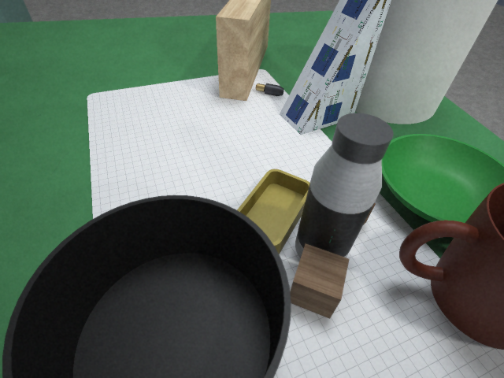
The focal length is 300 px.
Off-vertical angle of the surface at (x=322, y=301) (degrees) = 0
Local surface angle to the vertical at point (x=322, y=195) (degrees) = 0
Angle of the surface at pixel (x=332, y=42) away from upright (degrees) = 26
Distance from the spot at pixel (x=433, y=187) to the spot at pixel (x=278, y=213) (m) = 0.16
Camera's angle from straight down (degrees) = 44
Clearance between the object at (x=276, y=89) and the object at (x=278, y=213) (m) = 0.17
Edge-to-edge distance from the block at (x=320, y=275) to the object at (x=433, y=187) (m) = 0.08
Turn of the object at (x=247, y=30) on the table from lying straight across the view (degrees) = 80
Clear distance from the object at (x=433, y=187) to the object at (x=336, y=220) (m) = 0.05
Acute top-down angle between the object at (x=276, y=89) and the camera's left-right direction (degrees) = 18
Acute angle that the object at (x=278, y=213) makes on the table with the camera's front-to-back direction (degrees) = 27
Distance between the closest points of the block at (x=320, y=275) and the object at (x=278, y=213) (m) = 0.02
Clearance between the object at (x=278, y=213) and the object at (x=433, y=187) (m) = 0.06
